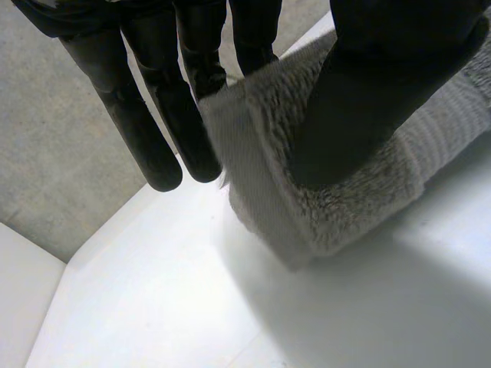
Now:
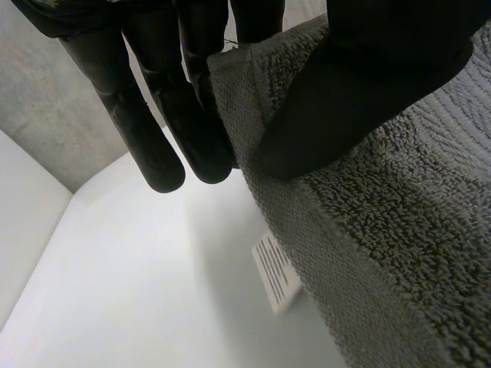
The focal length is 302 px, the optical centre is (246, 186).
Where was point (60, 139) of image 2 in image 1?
[50, 218]
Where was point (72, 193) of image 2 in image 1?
[65, 263]
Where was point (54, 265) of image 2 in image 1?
[54, 328]
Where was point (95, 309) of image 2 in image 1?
[88, 352]
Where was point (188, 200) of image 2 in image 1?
[154, 252]
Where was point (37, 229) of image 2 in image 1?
[36, 301]
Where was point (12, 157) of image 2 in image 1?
[9, 242]
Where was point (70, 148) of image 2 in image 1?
[59, 224]
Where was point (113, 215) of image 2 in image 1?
[99, 276]
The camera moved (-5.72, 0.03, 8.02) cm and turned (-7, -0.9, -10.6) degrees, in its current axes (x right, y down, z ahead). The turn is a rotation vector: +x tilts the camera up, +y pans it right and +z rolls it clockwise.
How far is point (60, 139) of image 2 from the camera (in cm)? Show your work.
Match in image 1: (50, 218)
Lens distortion: small
With the camera's turn undone = (50, 218) rotated by (7, 0.9, 10.6) degrees = (57, 145)
Shift in y = 145 - 139 = 6 px, too small to triangulate
Depth: about 53.9 cm
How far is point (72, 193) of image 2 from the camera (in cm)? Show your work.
Match in image 1: (65, 263)
Lens distortion: small
With the camera's turn undone = (65, 263) rotated by (7, 0.9, 10.6) degrees = (67, 191)
Shift in x = 67 - 72 = -5 px, too small to triangulate
Depth: about 57.9 cm
